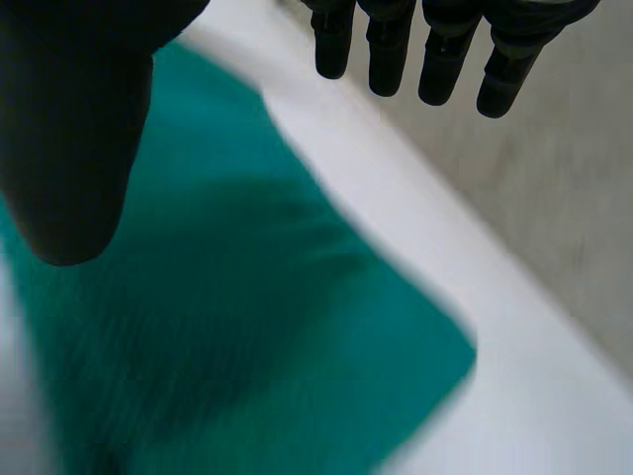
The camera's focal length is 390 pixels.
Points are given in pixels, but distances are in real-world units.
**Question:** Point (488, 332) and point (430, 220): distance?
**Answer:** That's roughly 153 mm.

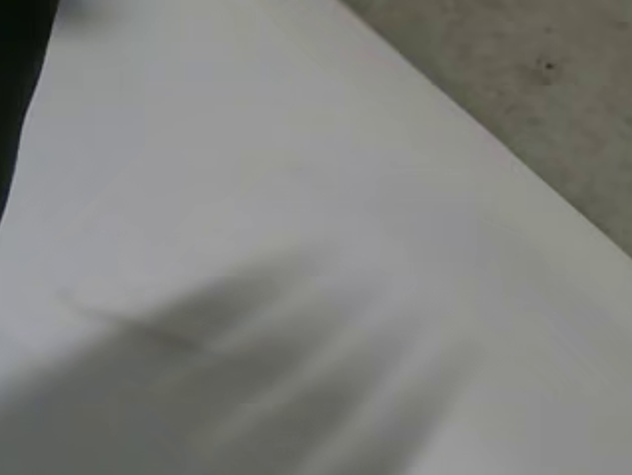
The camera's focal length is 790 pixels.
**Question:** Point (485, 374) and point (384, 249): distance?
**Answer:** That's roughly 76 mm.

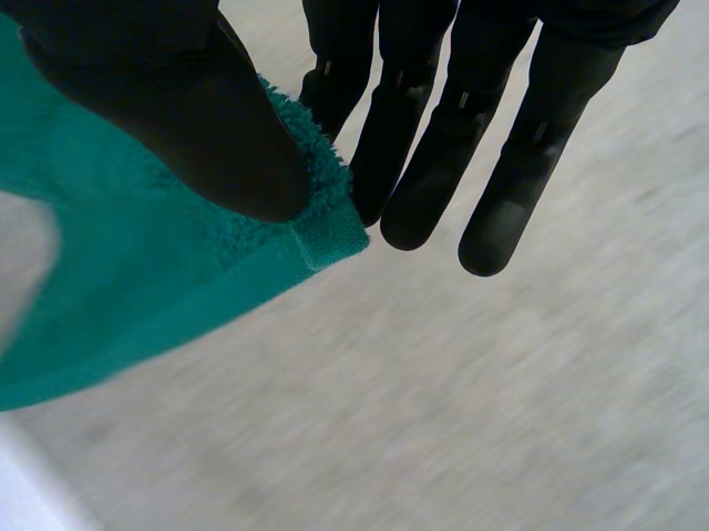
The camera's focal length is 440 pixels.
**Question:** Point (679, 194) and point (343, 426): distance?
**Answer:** That's roughly 589 mm.

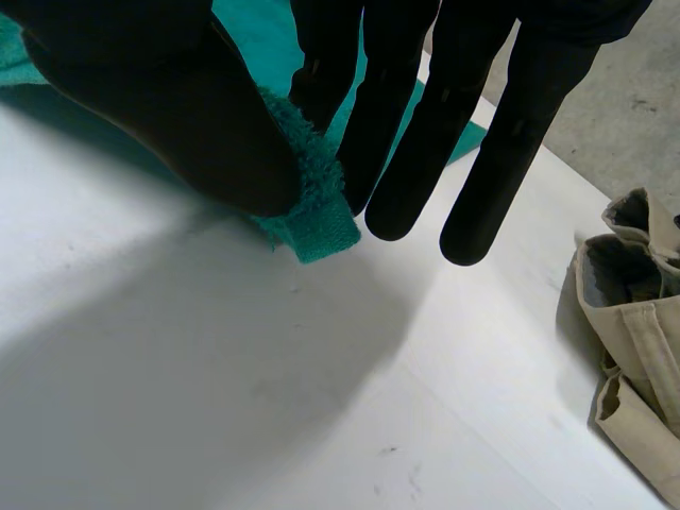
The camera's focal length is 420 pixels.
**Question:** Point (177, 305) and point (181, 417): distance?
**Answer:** That's roughly 34 mm.

